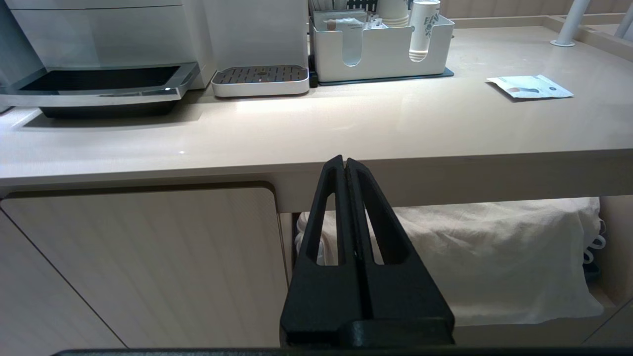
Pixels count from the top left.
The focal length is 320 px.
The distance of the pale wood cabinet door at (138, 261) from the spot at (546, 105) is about 79 cm.
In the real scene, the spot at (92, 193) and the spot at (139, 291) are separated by 25 cm, point to point.
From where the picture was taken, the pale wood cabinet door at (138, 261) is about 57 cm away.
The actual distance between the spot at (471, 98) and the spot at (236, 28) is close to 48 cm.
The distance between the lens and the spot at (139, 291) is 63 cm.
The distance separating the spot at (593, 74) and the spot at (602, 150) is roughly 34 cm.
